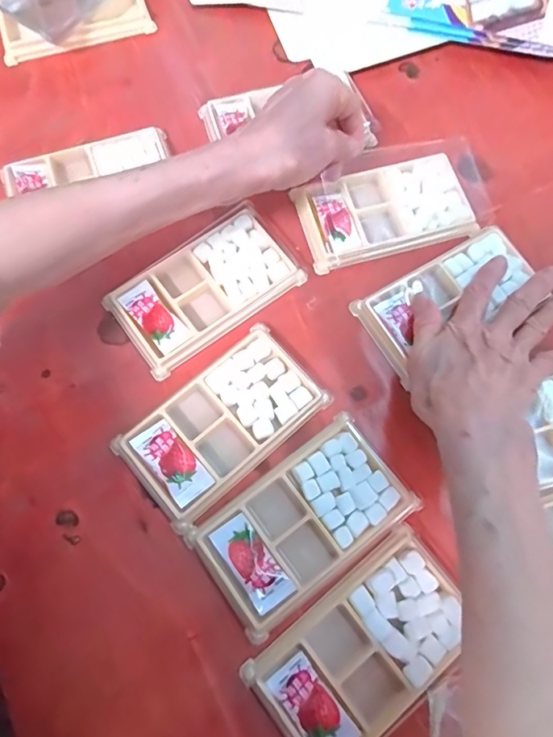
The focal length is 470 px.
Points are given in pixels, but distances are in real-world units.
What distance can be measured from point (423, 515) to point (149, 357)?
22.0 cm

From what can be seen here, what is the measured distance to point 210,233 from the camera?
1.201ft

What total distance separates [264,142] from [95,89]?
0.828 ft

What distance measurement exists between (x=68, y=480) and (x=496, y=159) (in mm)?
431

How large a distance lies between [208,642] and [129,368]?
0.191 metres

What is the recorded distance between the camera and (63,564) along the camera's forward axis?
1.015 ft

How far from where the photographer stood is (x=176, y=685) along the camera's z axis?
28.7 centimetres

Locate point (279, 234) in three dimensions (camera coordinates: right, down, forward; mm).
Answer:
(2, -108, 379)

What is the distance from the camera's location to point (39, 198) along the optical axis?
247 millimetres

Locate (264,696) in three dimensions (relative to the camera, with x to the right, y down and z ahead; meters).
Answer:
(-0.007, 0.196, 0.281)

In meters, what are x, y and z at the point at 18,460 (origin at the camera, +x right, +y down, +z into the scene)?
(-0.176, 0.063, 0.323)

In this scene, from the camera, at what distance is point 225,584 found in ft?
0.979

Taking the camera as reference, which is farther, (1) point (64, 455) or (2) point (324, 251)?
(2) point (324, 251)

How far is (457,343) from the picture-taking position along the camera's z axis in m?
0.313

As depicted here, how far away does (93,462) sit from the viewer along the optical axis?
12.79 inches

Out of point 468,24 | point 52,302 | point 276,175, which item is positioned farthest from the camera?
point 468,24

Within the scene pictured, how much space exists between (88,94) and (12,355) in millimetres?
252

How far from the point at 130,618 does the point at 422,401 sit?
23.2cm

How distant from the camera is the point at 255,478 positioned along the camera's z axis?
32.4 cm

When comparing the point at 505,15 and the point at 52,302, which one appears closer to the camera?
the point at 52,302

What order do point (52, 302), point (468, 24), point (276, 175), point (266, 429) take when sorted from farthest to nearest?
point (468, 24) > point (52, 302) > point (266, 429) > point (276, 175)

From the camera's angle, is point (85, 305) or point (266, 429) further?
point (85, 305)

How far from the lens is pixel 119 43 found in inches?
17.41
